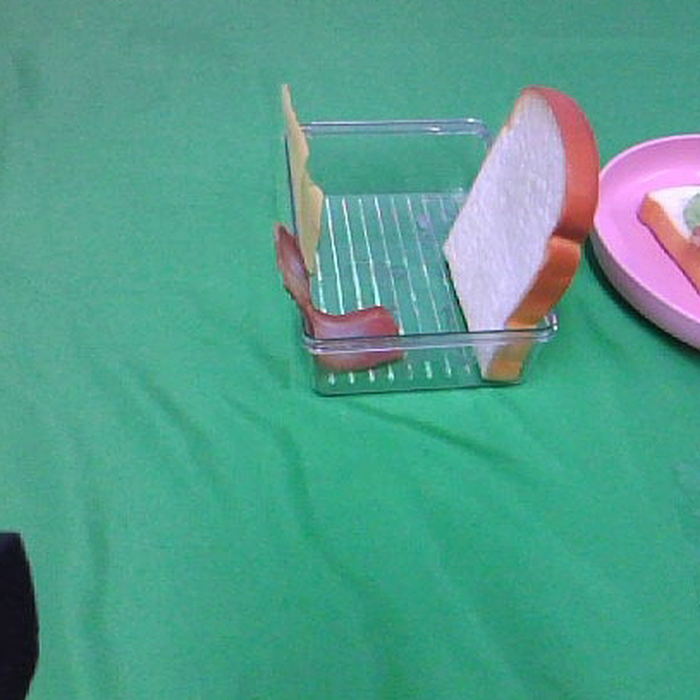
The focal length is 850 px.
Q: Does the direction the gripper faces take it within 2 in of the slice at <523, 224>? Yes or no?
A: no
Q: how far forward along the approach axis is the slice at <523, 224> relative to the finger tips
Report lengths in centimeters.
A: 32.5 cm
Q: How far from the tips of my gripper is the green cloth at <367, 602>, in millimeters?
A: 276 mm
